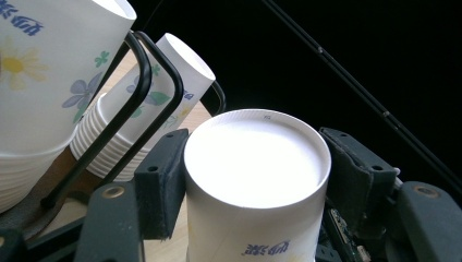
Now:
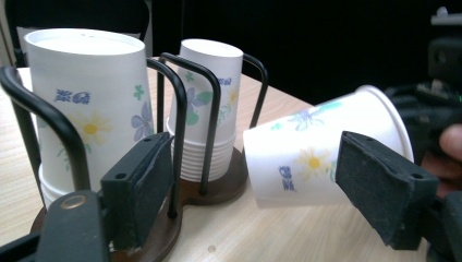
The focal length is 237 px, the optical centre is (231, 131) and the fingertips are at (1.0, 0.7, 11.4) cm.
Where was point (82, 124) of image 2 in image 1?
[4, 54]
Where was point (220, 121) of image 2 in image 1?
[161, 129]
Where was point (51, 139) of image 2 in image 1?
out of view
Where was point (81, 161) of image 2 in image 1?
out of view
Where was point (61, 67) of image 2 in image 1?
out of view
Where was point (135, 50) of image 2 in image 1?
[124, 16]
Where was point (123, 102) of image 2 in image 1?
[78, 59]
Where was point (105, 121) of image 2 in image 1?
[39, 67]
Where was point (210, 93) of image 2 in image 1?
[168, 98]
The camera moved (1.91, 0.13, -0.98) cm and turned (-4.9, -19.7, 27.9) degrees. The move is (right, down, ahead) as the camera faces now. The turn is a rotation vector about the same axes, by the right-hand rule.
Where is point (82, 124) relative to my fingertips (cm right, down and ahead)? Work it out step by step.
In image 1: (4, 54)
Lens distortion: small
Corrected for the turn = (4, 54) rotated by (4.9, 19.7, -27.9) degrees = (111, 127)
Shift in x = 111 - 82 = 29 px
Pixels from centre = 111 - 231 = -120 px
Depth = (focal length * move right - pixels from centre * move ahead) / shift = (237 * 1.91 - (-120) * (-0.98)) / 29 = (452.67 - 117.6) / 29 = 335.07 / 29 = 11.6 cm
Right of the camera = (x - centre x) * depth / focal length = (82 - 231) * 11.6 / 237 = -7.3 cm
Down from the camera = (y - centre y) * depth / focal length = (124 - 131) * 11.6 / 237 = -0.3 cm
Offset = (right, down, depth) - fingertips = (-7.3, -0.3, 11.6) - (1.0, 0.7, 11.4) = (-8.3, -1.0, 0.2) cm
Between the fingers? no
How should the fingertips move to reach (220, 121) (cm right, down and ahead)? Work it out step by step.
In image 1: (161, 129)
Lens distortion: small
Corrected for the turn = (161, 129) rotated by (4.9, 19.7, -27.9) degrees = (243, 122)
Shift in x = 243 - 220 = 23 px
Pixels from centre = 243 - 231 = 12 px
Depth = (focal length * move right - pixels from centre * move ahead) / shift = (237 * 1.91 - 12 * (-0.98)) / 23 = (452.67 - (-11.76)) / 23 = 464.43 / 23 = 20.2 cm
Right of the camera = (x - centre x) * depth / focal length = (220 - 231) * 20.2 / 237 = -0.9 cm
Down from the camera = (y - centre y) * depth / focal length = (121 - 131) * 20.2 / 237 = -0.9 cm
Offset = (right, down, depth) - fingertips = (-0.9, -0.9, 20.2) - (1.0, 0.7, 11.4) = (-1.9, -1.6, 8.8) cm
Between the fingers? no
